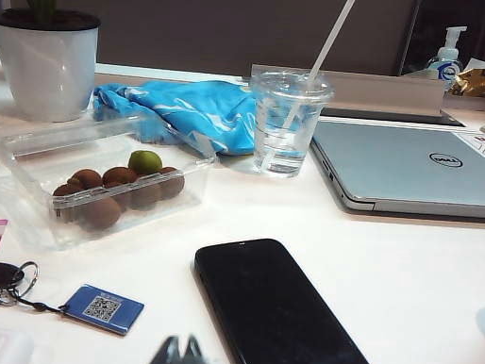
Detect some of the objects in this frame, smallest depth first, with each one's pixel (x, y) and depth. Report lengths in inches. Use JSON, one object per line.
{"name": "blue QR code tag", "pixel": [109, 311], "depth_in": 11.9}
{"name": "brown fruit", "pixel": [67, 214], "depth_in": 13.5}
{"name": "brown fruit", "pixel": [102, 213], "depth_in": 14.3}
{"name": "brown fruit", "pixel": [123, 199], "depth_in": 14.5}
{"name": "brown fruit", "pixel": [145, 197], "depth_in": 15.1}
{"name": "brown fruit", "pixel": [174, 186], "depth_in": 15.8}
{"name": "brown fruit", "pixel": [85, 178], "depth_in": 16.2}
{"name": "brown fruit", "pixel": [122, 175], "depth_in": 16.6}
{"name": "clear plastic cup", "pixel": [289, 109], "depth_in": 18.5}
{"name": "blue plastic bag", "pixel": [224, 112], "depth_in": 24.6}

